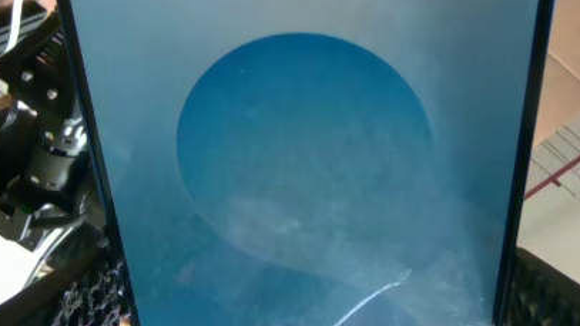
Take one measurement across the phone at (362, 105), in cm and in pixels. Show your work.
Real size ~ 7.8 cm
Edges: (81, 105), (536, 105)
Size in pixels = 536 - 81 = 455 px
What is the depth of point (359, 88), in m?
0.078
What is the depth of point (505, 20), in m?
0.073
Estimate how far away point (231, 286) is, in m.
0.092
